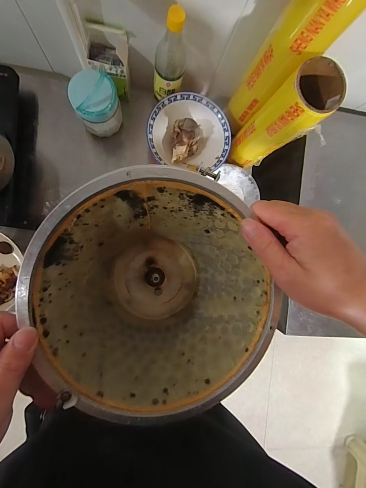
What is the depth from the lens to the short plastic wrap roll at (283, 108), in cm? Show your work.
Opposite edges: (339, 65), (238, 166)
Physical size across the view ≈ 29.4 cm
Apparent size = sqrt((339 - 238)^2 + (166 - 65)^2) = 143 px
Focal length ≈ 240 px
Distance from the camera = focal length * physical size / apparent size = 240 * 29.4 / 143 = 49.3 cm
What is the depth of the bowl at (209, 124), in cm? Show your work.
Opposite edges: (146, 131), (231, 131)
Physical size across the view ≈ 20.1 cm
Apparent size = 231 - 146 = 85 px
Distance from the camera = focal length * physical size / apparent size = 240 * 20.1 / 85 = 56.8 cm
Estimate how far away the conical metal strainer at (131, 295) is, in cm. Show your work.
Opposite edges: (15, 294), (280, 294)
Physical size across the view ≈ 28.3 cm
Apparent size = 280 - 15 = 265 px
Distance from the camera = focal length * physical size / apparent size = 240 * 28.3 / 265 = 25.6 cm
